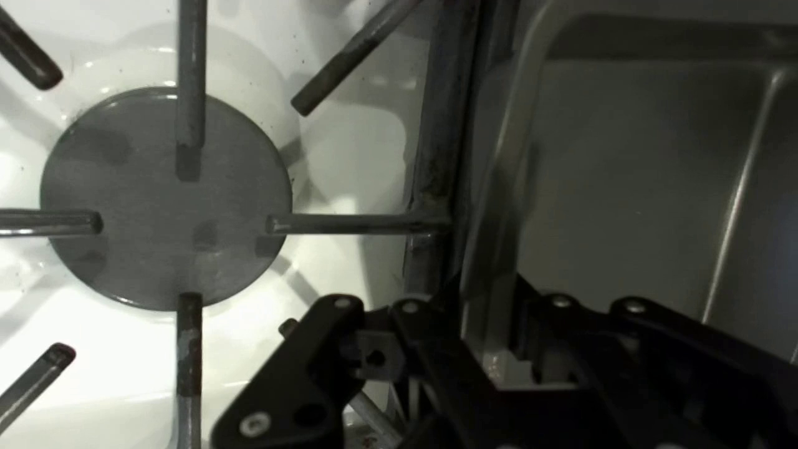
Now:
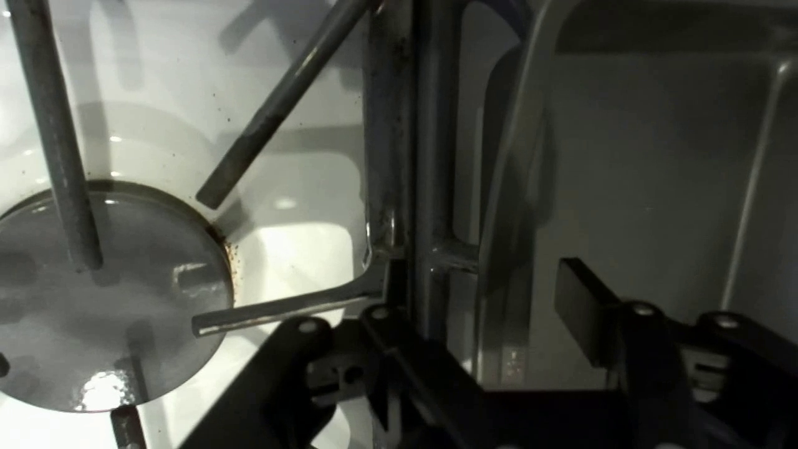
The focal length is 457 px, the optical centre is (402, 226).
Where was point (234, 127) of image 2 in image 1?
[306, 69]
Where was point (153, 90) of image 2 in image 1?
[243, 21]
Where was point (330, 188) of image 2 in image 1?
[378, 143]
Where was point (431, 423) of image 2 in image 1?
on the gripper
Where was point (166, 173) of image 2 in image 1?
[240, 99]
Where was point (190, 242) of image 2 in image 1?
[263, 157]
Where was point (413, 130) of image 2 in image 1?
[469, 90]
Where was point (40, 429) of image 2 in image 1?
[77, 332]
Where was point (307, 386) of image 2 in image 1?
on the gripper
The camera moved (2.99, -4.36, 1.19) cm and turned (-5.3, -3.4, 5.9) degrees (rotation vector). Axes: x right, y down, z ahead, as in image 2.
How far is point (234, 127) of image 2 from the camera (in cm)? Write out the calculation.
Match in image 1: (306, 69)
Lens distortion: small
With the camera's turn undone = (306, 69) rotated by (5.3, 3.4, -5.9) degrees = (313, 32)
Disparity in y = 32 − 127 = -95 px
Pixels from centre = 32 − 226 = -194 px
Depth = (focal length × move down − pixels from centre × move ahead) / disparity = (457 × (-4.36) − (-194) × 1.19) / (-95) = (-1992.52 − (-230.86)) / (-95) = -1761.66 / (-95) = 18.5 cm
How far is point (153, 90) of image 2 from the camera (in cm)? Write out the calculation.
Match in image 1: (243, 21)
Lens distortion: small
With the camera's turn undone = (243, 21) rotated by (5.3, 3.4, -5.9) degrees = (244, -10)
Disparity in y = -10 − 90 = -100 px
Pixels from centre = -10 − 226 = -236 px
Depth = (focal length × move down − pixels from centre × move ahead) / disparity = (457 × (-4.36) − (-236) × 1.19) / (-100) = (-1992.52 − (-280.84)) / (-100) = -1711.68 / (-100) = 17.1 cm
